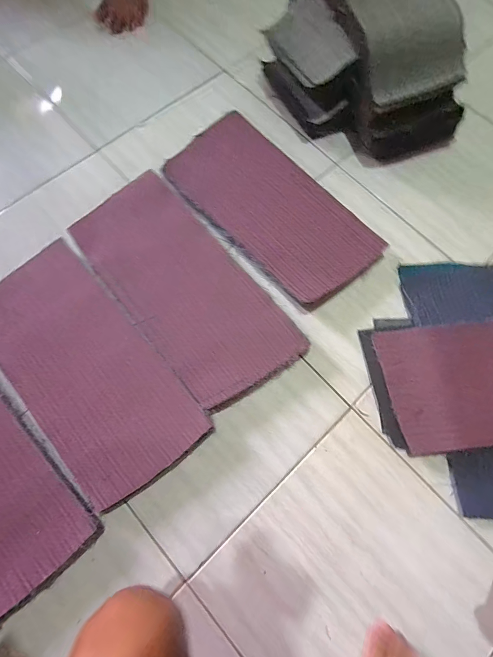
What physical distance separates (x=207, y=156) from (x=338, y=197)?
31.5 cm

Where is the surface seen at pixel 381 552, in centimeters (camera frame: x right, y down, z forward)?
(23.2, 38.5, 54.8)

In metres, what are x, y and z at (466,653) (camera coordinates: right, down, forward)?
(0.347, 0.513, 0.505)

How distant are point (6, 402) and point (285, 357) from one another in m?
0.517

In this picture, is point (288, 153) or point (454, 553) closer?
point (454, 553)

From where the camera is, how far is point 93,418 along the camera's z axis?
56.5cm

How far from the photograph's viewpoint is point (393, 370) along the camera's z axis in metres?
0.606

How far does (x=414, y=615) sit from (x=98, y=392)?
0.652 m

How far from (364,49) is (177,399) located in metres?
0.774

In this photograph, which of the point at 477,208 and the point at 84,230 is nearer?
the point at 84,230

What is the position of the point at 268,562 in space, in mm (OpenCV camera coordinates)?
(36, 388, 529)

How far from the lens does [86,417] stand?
1.842 ft

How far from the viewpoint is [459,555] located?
54.5 cm

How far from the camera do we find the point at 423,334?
630 mm

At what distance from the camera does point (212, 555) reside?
529 mm

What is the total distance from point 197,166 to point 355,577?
2.796 feet

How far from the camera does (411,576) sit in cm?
54.0

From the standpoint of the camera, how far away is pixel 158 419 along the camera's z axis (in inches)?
21.94

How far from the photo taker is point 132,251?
24.94 inches

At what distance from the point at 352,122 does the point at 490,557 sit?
35.99 inches

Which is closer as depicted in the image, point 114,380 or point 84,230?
point 114,380
